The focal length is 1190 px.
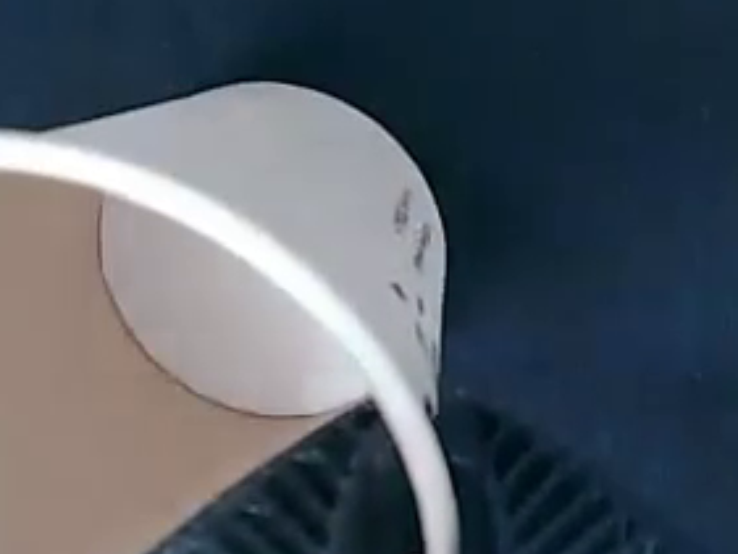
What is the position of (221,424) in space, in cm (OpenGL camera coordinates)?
(-2.4, -2.5, -20.4)

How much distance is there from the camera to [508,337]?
206 mm

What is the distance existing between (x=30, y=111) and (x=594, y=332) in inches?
4.00

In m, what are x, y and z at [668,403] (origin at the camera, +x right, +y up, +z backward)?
(0.053, -0.022, -0.206)

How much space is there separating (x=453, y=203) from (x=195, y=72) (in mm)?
47

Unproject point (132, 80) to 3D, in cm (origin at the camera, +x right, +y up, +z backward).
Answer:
(-3.8, 3.2, -20.1)

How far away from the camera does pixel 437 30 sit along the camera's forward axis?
194 millimetres

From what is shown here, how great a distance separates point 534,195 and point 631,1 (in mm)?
36

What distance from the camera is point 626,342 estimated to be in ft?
0.671

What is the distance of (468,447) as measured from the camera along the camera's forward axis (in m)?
0.123

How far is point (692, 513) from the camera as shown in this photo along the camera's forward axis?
0.211 metres

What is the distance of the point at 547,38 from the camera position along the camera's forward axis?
0.632 feet

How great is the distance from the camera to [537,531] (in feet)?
0.370

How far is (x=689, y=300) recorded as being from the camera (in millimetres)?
201

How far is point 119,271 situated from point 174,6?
0.145 ft

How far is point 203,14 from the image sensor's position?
19.7 cm
